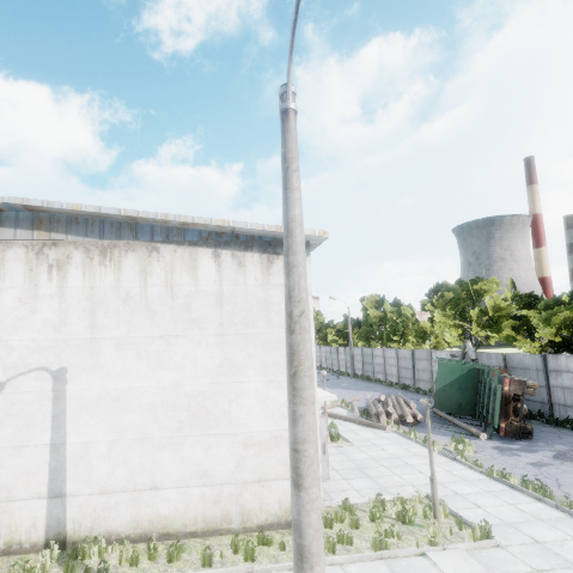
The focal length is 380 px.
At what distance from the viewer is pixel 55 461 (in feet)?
30.2

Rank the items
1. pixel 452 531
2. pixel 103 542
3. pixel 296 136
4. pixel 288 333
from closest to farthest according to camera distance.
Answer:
pixel 288 333, pixel 296 136, pixel 103 542, pixel 452 531

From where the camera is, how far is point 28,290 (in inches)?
380

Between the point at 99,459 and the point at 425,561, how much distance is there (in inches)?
322

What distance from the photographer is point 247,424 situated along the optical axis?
10412 mm

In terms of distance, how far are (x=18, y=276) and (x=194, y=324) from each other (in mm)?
4867

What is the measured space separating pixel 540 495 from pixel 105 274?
47.4ft

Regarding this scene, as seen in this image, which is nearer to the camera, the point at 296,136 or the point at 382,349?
the point at 296,136

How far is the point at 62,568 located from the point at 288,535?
18.0ft

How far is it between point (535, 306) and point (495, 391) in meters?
15.2

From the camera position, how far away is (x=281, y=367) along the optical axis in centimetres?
1085

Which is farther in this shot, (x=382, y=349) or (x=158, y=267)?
(x=382, y=349)

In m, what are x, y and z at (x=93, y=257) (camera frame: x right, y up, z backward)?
(-5.35, 0.78, -10.13)

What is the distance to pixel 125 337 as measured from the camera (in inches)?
394

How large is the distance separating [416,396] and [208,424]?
2669cm

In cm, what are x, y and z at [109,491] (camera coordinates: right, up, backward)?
(-460, -532, -940)

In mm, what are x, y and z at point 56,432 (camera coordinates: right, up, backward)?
(-5970, -3803, -9310)

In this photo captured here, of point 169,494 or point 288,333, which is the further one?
point 169,494

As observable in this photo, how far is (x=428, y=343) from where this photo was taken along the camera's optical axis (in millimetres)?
49086

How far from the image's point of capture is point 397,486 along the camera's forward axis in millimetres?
13347

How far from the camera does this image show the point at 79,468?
9.32 metres

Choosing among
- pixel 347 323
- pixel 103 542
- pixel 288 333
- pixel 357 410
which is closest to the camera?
pixel 288 333

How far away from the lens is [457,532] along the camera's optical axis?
1022cm
